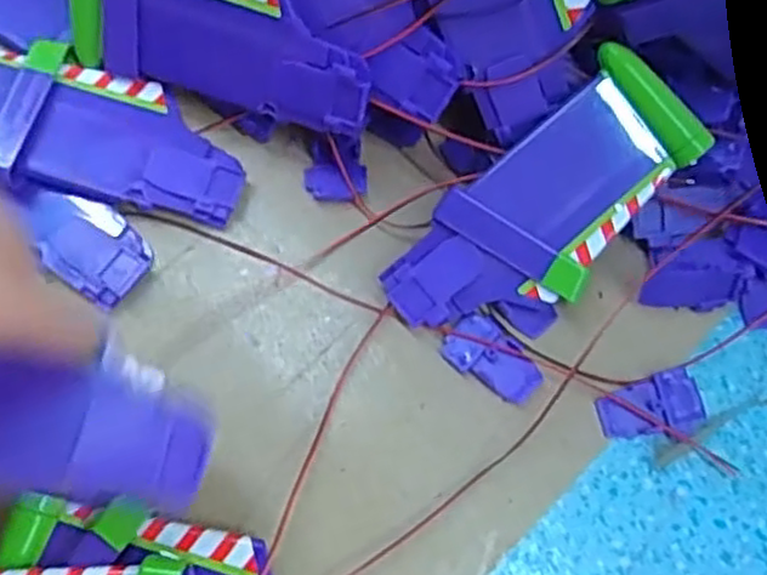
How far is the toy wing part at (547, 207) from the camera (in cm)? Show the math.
Opposite edges: (409, 326), (664, 81)
True size ≈ 9.4 cm
Size in pixels = √((664 − 409)² + (326 − 81)²) = 354 px
Focal length ≈ 790 px
Distance = focal length × true size ÷ size in pixels = 790 × 9.4 ÷ 354 = 21.0 cm
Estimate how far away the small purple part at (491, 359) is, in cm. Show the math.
Opposite edges: (455, 325), (531, 395)
True size ≈ 2.8 cm
Size in pixels = √((531 − 455)² + (395 − 325)²) = 103 px
Distance = focal length × true size ÷ size in pixels = 790 × 2.8 ÷ 103 = 21.5 cm
